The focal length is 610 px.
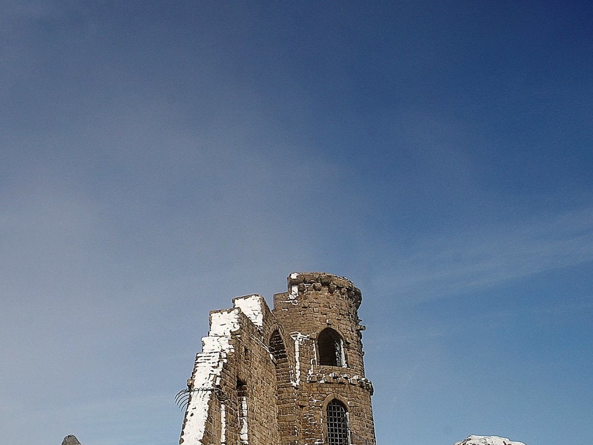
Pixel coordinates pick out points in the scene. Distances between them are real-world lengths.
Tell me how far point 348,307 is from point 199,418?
14784 millimetres

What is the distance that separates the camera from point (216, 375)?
16.4 m

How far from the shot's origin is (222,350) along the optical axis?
57.0 ft

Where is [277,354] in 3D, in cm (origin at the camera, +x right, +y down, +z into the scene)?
(-85, 590, 2560)

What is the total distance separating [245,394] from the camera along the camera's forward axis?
18.6 metres

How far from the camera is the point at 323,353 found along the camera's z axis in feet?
94.1

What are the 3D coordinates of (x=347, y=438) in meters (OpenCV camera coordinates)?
(2.07, 9.31, 25.14)

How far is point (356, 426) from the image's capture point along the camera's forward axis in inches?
1009

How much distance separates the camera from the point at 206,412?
50.1ft

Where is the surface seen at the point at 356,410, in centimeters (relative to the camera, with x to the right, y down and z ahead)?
(249, 836, 2605)

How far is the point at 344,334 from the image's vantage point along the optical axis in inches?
1102

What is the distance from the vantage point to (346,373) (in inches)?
1041

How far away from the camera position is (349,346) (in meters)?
27.9
